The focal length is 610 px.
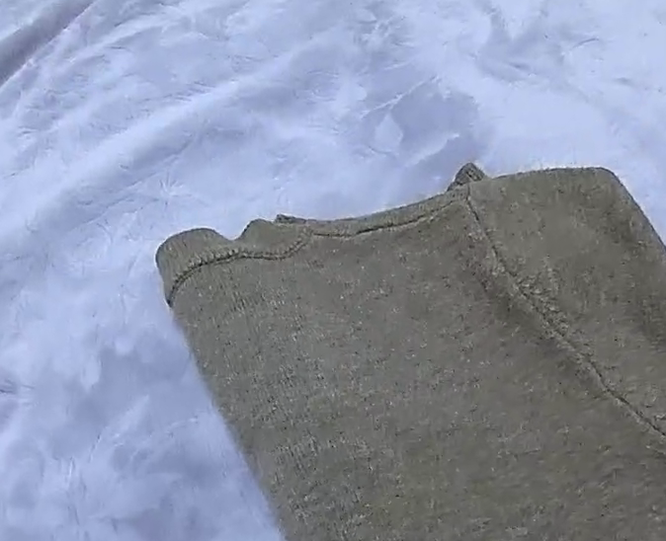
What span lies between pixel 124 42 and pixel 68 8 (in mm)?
66

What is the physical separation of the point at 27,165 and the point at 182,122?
8.4 cm

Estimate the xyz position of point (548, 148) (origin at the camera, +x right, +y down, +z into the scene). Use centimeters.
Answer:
(9.6, -6.0, 26.4)

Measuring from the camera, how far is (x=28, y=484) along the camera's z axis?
0.199m

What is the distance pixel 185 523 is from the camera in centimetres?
18.7

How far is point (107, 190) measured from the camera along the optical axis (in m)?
0.271

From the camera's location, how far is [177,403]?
0.211 m

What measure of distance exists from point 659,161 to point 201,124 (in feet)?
0.710

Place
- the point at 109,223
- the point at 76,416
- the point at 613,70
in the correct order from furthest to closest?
the point at 613,70 > the point at 109,223 > the point at 76,416

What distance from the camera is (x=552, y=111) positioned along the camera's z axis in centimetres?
27.8

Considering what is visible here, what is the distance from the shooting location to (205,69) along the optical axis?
313mm

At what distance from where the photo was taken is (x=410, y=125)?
0.276 metres

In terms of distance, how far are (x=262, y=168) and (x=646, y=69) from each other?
0.688 ft

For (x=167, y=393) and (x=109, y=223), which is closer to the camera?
(x=167, y=393)

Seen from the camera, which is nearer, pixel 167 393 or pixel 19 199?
pixel 167 393

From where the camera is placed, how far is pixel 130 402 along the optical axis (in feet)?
0.700

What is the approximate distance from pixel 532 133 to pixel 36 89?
0.885 ft

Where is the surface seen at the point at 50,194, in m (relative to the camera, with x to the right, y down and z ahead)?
(-0.134, -0.043, 0.273)

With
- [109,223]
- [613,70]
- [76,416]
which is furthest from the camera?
[613,70]

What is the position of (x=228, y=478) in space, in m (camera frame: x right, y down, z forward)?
(-0.035, 0.068, 0.192)

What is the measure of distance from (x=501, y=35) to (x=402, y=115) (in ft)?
0.281

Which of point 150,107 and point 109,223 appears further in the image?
point 150,107

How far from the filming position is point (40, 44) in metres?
0.342
